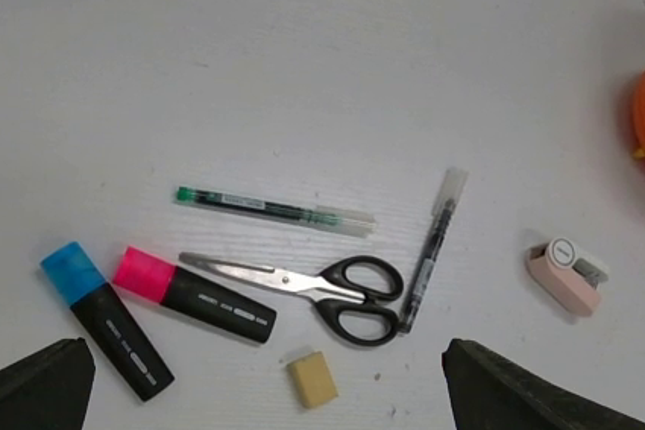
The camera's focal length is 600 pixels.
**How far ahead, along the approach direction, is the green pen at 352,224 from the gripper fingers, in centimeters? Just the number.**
22.0

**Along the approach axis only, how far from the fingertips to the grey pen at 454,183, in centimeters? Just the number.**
27.3

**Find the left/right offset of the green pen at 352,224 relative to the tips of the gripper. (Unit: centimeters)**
right: 5.1

